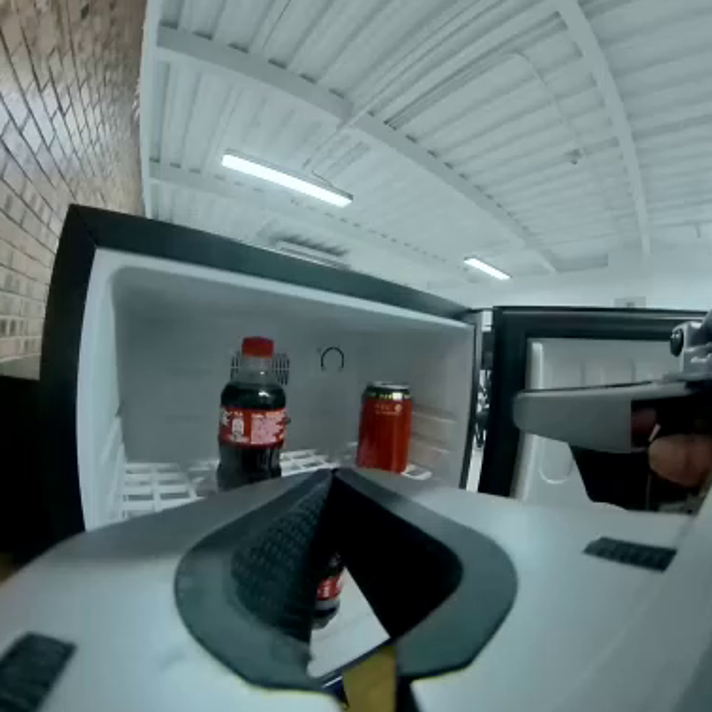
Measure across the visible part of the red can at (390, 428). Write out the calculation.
Actual size ≈ 6.2 cm
Edge pixels: (359, 425), (410, 430)
Size in the image = √((410 - 359)² + (430 - 425)²) = 51 px
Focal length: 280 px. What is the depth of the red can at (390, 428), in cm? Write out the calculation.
Depth = focal length · actual size / size in the image = 280 · 6.2 / 51 = 34.0 cm
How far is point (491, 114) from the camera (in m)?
1.46
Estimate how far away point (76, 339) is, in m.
0.12
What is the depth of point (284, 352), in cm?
40.9
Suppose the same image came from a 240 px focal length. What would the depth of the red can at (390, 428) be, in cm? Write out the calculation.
Depth = focal length · actual size / size in the image = 240 · 6.2 / 51 = 29.2 cm
